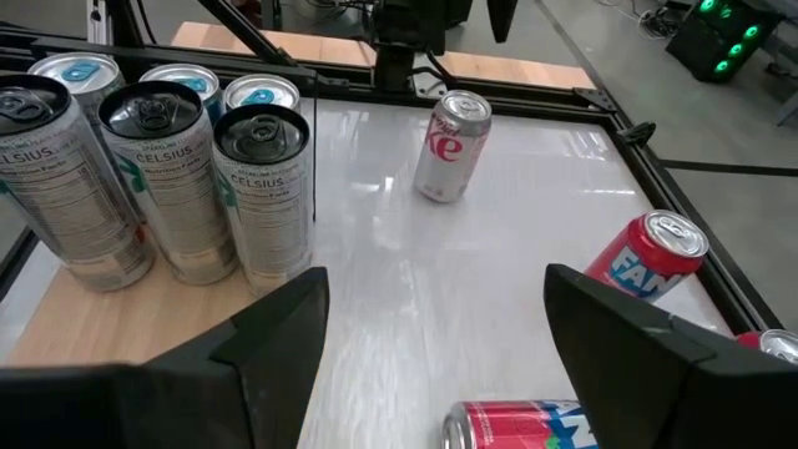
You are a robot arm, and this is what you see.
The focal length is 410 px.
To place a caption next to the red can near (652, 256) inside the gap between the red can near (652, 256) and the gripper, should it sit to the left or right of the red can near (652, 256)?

left

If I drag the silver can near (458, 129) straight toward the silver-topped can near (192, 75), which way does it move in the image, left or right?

left

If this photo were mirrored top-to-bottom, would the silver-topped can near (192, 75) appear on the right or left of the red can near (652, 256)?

left

